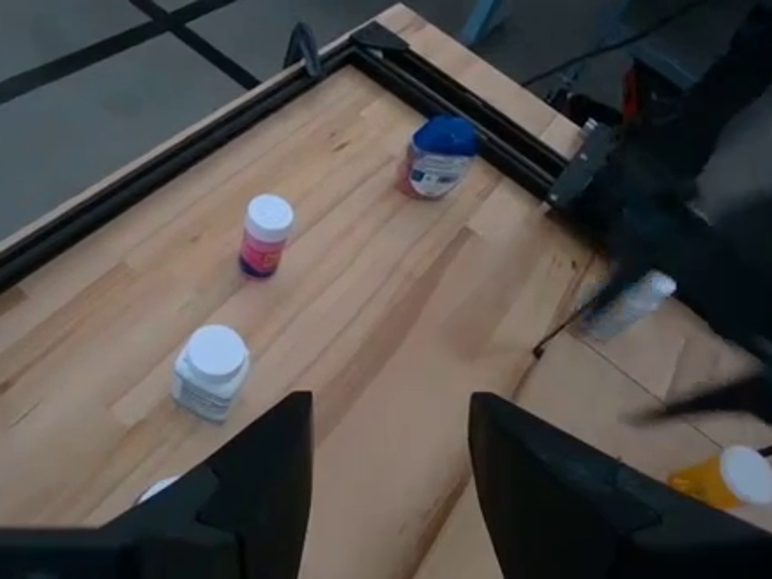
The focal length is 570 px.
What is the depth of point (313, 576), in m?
0.419
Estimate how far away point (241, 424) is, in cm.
46.1
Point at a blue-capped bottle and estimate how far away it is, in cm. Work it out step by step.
Pixel: (444, 140)
Edge pixels: (426, 198), (453, 118)
Size in the image = √((453 - 426)² + (198 - 118)²) = 84 px
Actual size ≈ 9.0 cm
Distance from the camera = focal length × actual size / size in the image = 570 × 9.0 / 84 = 61.1 cm
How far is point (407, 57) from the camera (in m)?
0.756
